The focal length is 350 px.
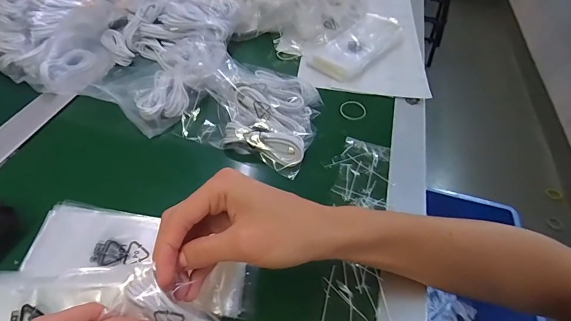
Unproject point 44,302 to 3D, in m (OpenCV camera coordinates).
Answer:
(-0.182, 0.107, 0.250)

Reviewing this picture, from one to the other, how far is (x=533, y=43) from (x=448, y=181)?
3.351 feet

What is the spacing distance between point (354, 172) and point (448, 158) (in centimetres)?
125.1

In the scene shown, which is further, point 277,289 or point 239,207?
point 277,289

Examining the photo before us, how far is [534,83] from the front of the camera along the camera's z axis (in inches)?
69.58

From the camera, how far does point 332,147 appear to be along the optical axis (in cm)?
41.7

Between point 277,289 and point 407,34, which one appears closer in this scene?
point 277,289

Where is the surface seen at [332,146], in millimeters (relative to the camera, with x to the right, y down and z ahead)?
(55, -17, 419)

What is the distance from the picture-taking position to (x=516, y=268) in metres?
0.30

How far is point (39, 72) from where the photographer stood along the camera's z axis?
410 millimetres

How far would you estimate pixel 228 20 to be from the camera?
0.52 meters

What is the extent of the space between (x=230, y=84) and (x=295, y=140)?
0.11 meters

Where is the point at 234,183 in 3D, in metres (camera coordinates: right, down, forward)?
(-0.036, 0.016, 0.241)

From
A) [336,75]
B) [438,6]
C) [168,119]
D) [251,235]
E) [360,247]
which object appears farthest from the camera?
[438,6]

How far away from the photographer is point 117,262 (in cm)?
27.7

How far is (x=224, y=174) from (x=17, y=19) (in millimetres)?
435

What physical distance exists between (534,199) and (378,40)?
1188 millimetres

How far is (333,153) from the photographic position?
0.41 meters

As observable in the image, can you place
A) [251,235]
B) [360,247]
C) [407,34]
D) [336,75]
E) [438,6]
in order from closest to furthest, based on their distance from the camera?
[251,235] < [360,247] < [336,75] < [407,34] < [438,6]

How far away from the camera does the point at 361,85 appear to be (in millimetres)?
508

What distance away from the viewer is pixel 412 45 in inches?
23.13

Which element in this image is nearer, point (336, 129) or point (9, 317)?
point (9, 317)

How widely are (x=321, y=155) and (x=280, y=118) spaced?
6.4 cm
